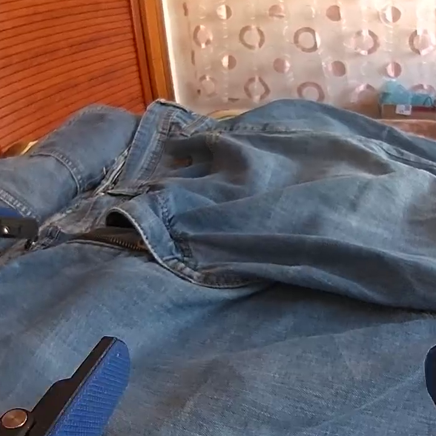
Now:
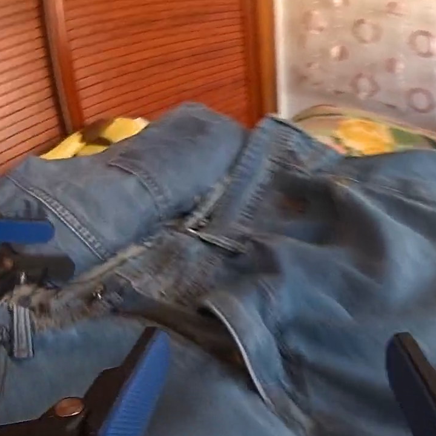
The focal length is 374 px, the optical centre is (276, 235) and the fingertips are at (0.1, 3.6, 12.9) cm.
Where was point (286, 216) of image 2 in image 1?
[175, 168]
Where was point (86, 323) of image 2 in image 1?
[25, 256]
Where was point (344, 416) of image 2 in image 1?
[222, 263]
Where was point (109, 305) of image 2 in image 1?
[42, 246]
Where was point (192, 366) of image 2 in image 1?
[105, 257]
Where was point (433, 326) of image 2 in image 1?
[287, 199]
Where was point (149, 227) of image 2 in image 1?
[68, 198]
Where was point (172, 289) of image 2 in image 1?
[90, 227]
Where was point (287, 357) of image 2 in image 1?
[177, 239]
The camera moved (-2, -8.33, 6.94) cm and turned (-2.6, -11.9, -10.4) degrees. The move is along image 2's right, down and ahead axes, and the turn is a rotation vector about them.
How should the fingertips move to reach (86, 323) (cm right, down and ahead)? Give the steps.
Same point in image 1: (25, 256)
Lens distortion: too large to triangulate
Depth by eye ≈ 21.8 cm
Right of the camera ≈ -12.5 cm
Down from the camera ≈ 5.8 cm
Offset = (right, down, depth) − fingertips = (-12.5, 5.8, 21.8) − (0.1, 3.6, 12.9) = (-12.6, 2.2, 8.9) cm
Between the fingers? no
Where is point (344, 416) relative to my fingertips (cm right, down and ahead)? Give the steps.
Same point in image 1: (222, 263)
Lens distortion: too large to triangulate
Depth by eye ≈ 16.8 cm
Right of the camera ≈ 3.4 cm
Down from the camera ≈ 9.0 cm
Offset = (right, down, depth) − fingertips = (3.4, 9.0, 16.8) − (0.1, 3.6, 12.9) = (3.3, 5.4, 3.9) cm
Between the fingers? no
